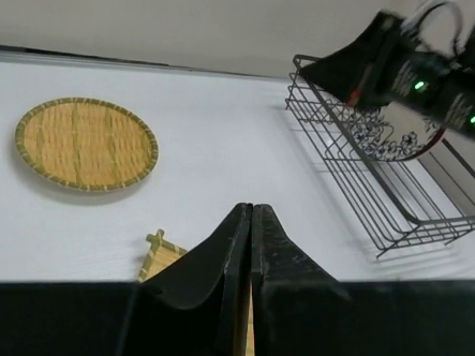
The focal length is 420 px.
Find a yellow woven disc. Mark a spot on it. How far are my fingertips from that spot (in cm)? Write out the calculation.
Where the fingertips would meet: at (251, 210), depth ≈ 14.9 cm
Yellow woven disc: at (85, 143), depth ≈ 55.9 cm
Ahead = object depth - fingertip depth = 55.9 - 14.9 = 41.0 cm
Right of the fingertips ≈ -23.9 cm
Down from the fingertips ≈ -4.5 cm
Straight-line distance = sqrt(ahead^2 + right^2 + down^2) = sqrt(41.0^2 + (-23.9)^2 + (-4.5)^2) = 47.7 cm
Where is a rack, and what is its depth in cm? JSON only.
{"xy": [387, 190], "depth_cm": 66.9}
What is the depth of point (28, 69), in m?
0.632
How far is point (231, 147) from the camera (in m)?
0.689
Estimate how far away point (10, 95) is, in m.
0.577
